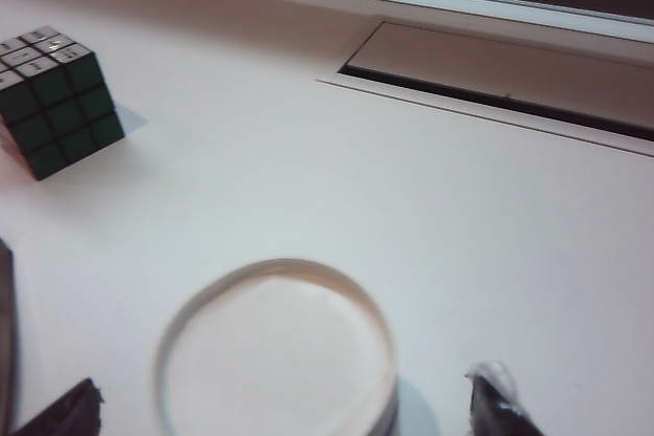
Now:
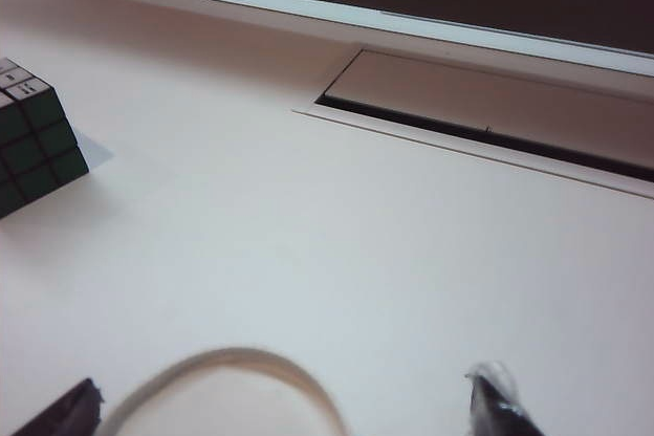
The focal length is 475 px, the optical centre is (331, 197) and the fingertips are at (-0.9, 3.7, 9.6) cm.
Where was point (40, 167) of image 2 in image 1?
[81, 129]
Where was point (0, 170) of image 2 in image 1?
[45, 129]
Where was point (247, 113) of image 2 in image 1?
[273, 83]
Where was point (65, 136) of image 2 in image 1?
[104, 100]
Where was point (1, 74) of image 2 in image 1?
[44, 41]
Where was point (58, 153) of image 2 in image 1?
[97, 116]
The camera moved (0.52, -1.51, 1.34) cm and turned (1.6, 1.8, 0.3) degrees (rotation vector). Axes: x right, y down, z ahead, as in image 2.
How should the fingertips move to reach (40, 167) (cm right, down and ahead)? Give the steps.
Same point in image 1: (81, 129)
Lens distortion: small
With the camera's turn undone = (81, 129) rotated by (-1.6, -1.8, -0.3) degrees = (62, 143)
Disparity in y = 143 − 167 = -24 px
Pixels from centre = 143 − 197 = -54 px
Depth = (focal length × move down − pixels from centre × move ahead) ÷ disparity = (475 × (-1.51) − (-54) × 1.34) ÷ (-24) = (-717.25 − (-72.36)) ÷ (-24) = -644.89 ÷ (-24) = 26.9 cm
Right of the camera = (x − centre x) × depth ÷ focal length = (40 − 331) × 26.9 ÷ 475 = -16.5 cm
Down from the camera = (y − centre y) × depth ÷ focal length = (167 − 197) × 26.9 ÷ 475 = -1.7 cm
Offset = (right, down, depth) − fingertips = (-16.5, -1.7, 26.9) − (-0.9, 3.7, 9.6) = (-15.6, -5.4, 17.3) cm
If I closed now, would that point be between the fingertips? no
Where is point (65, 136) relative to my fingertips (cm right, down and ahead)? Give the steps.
Same point in image 1: (104, 100)
Lens distortion: small
With the camera's turn undone = (104, 100) rotated by (-1.6, -1.8, -0.3) degrees = (86, 114)
Disparity in y = 114 − 136 = -22 px
Pixels from centre = 114 − 197 = -83 px
Depth = (focal length × move down − pixels from centre × move ahead) ÷ disparity = (475 × (-1.51) − (-83) × 1.34) ÷ (-22) = (-717.25 − (-111.22)) ÷ (-22) = -606.03 ÷ (-22) = 27.5 cm
Right of the camera = (x − centre x) × depth ÷ focal length = (65 − 331) × 27.5 ÷ 475 = -15.4 cm
Down from the camera = (y − centre y) × depth ÷ focal length = (136 − 197) × 27.5 ÷ 475 = -3.5 cm
Offset = (right, down, depth) − fingertips = (-15.4, -3.5, 27.5) − (-0.9, 3.7, 9.6) = (-14.5, -7.2, 17.9) cm
If I closed now, would that point be between the fingertips? no
